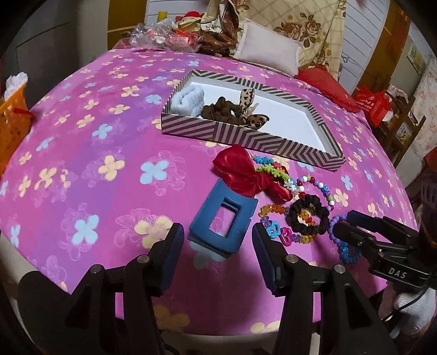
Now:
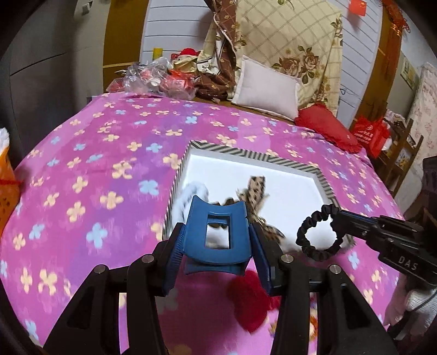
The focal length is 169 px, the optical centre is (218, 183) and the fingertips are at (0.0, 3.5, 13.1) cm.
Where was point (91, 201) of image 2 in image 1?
[100, 112]
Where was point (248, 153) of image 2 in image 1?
[243, 81]
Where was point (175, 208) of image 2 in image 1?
[175, 97]
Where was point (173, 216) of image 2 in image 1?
[173, 101]
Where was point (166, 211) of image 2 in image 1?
[167, 100]
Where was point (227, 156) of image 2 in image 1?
[224, 83]
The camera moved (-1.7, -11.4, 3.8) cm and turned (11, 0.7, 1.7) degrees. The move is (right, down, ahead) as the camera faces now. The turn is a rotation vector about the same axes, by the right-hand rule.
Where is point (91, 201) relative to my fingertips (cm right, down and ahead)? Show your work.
Match in image 1: (100, 112)
Lens distortion: too large to triangulate
Depth ~ 22.7 cm
Right of the camera ~ -21.8 cm
Down from the camera ~ 3.1 cm
Offset = (right, down, depth) - fingertips = (-21.8, 3.1, 22.7) - (0.0, 3.5, 13.1) = (-21.8, -0.4, 9.6) cm
Between the fingers? no
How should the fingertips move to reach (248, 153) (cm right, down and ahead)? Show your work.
Match in image 1: (243, 81)
Lens distortion: too large to triangulate
Depth ~ 36.0 cm
Right of the camera ~ 6.6 cm
Down from the camera ~ -6.6 cm
Offset = (right, down, depth) - fingertips = (6.6, -6.6, 36.0) - (0.0, 3.5, 13.1) = (6.6, -10.1, 22.9) cm
Between the fingers? no
